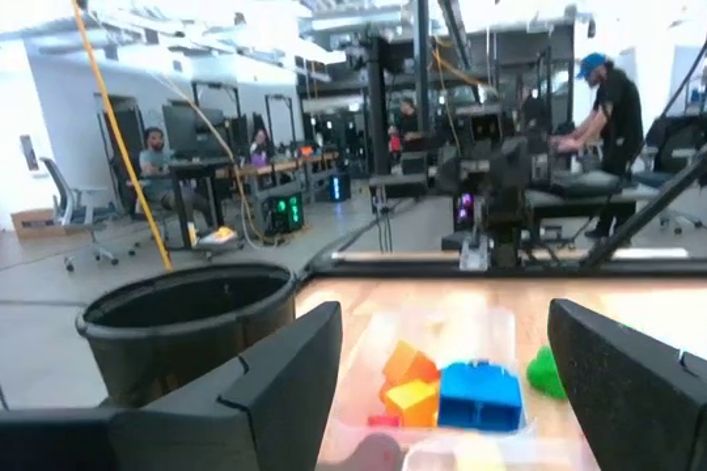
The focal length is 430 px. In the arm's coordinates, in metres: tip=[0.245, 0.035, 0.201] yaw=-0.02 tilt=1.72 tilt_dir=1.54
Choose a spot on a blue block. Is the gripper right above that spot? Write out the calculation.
Blue block: at (481, 399)
Spot straight below the gripper: below the image
Error right in the image ≈ 0.037 m
Error up in the image ≈ 0.186 m
Image right, in the arm's axes = (cos(yaw), sin(yaw)) = (cos(-0.02), sin(-0.02)) = (1.000, -0.020)
Image up, in the arm's axes = (-sin(yaw), cos(yaw)) = (0.020, 1.000)
Move = error right · image right + error up · image up = 0.037 · (1.000, -0.020) + 0.186 · (0.020, 1.000) = (0.041, 0.185) m
New position = tip + move = (0.245, 0.035) + (0.041, 0.185) = (0.286, 0.220) m
Length of the move = √(0.041² + 0.185²) = 0.189 m
Lined up (within 0.02 m)? 0.189 ≥ 0.02, so no
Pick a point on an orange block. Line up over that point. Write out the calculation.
Orange block: at (407, 366)
Spot straight below the gripper: below the image
Error right in the image ≈ -0.018 m
Error up in the image ≈ 0.265 m
Image right, in the arm's axes = (cos(yaw), sin(yaw)) = (cos(-0.02), sin(-0.02)) = (1.000, -0.020)
Image up, in the arm's axes = (-sin(yaw), cos(yaw)) = (0.020, 1.000)
Move = error right · image right + error up · image up = -0.018 · (1.000, -0.020) + 0.265 · (0.020, 1.000) = (-0.013, 0.265) m
New position = tip + move = (0.245, 0.035) + (-0.013, 0.265) = (0.232, 0.300) m
Length of the move = √((-0.013)² + 0.265²) = 0.265 m
Lined up before the move (within 0.02 m)? 0.265 ≥ 0.02, so no
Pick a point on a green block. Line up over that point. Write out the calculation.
Green block: at (541, 372)
Spot straight below the gripper: below the image
Error right in the image ≈ 0.114 m
Error up in the image ≈ 0.289 m
Image right, in the arm's axes = (cos(yaw), sin(yaw)) = (cos(-0.02), sin(-0.02)) = (1.000, -0.020)
Image up, in the arm's axes = (-sin(yaw), cos(yaw)) = (0.020, 1.000)
Move = error right · image right + error up · image up = 0.114 · (1.000, -0.020) + 0.289 · (0.020, 1.000) = (0.120, 0.287) m
New position = tip + move = (0.245, 0.035) + (0.120, 0.287) = (0.365, 0.322) m
Length of the move = √(0.120² + 0.287²) = 0.311 m
Lined up before the move (within 0.02 m)? 0.311 ≥ 0.02, so no
